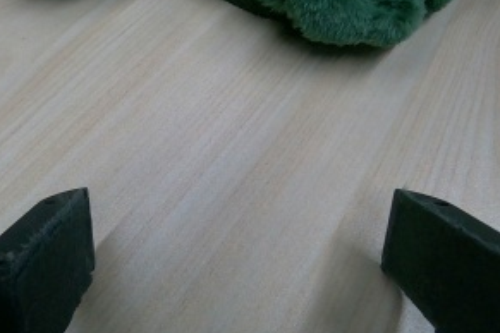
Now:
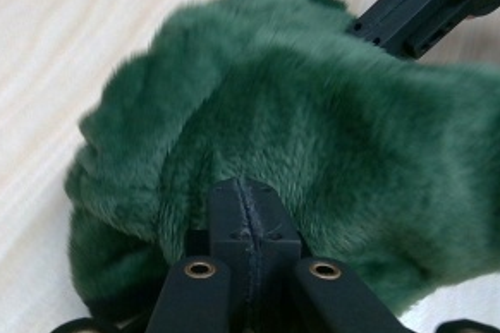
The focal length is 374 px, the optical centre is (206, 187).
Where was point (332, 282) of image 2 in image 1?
on the gripper
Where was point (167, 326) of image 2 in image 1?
on the gripper
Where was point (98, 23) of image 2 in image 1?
out of view
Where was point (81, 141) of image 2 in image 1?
out of view
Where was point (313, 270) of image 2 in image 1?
on the gripper
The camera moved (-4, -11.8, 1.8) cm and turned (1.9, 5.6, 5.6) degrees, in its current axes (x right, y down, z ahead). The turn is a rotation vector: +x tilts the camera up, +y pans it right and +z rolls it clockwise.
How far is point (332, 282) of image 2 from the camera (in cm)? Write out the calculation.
Same point in image 1: it moves with the camera, so can't triangulate
Depth by eye: about 6.9 cm
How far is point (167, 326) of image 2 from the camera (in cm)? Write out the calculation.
Same point in image 1: it moves with the camera, so can't triangulate
Depth by eye: about 5.7 cm
